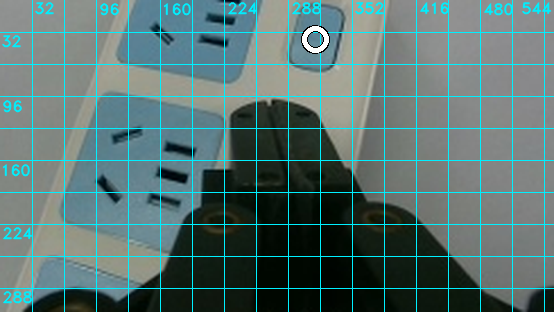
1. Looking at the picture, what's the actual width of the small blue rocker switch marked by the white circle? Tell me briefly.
Around 1.1 cm across.
